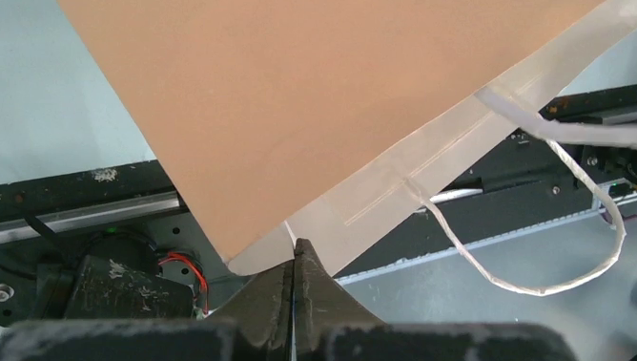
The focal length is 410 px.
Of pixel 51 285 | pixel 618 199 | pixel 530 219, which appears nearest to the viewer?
pixel 51 285

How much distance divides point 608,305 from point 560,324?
0.097 metres

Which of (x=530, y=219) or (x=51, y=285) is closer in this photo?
(x=51, y=285)

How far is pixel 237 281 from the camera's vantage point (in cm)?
38.2

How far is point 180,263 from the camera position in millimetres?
354

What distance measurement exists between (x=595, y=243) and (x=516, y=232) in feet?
0.521

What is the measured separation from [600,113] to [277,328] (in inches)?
22.04

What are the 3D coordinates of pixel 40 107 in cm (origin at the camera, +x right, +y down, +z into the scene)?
(-20.3, -5.3, 28.8)

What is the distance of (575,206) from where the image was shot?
1.725 ft

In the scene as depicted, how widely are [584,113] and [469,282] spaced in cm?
24.1

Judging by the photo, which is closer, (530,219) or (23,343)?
(23,343)

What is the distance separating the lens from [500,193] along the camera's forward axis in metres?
0.472

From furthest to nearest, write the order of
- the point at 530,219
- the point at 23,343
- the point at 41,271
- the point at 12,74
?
the point at 530,219, the point at 41,271, the point at 12,74, the point at 23,343

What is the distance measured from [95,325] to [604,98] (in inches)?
23.45

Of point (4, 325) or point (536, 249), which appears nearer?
point (4, 325)

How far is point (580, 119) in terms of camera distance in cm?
49.5

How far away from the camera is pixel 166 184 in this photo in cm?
34.6

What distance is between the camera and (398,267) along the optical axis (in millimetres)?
453

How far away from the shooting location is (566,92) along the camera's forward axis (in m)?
0.465

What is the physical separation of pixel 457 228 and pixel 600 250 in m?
0.269

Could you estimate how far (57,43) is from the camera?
0.281m

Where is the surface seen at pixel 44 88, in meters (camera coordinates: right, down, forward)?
(-0.198, -0.066, 0.286)

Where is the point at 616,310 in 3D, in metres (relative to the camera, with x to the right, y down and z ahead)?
(0.464, 0.204, 0.649)
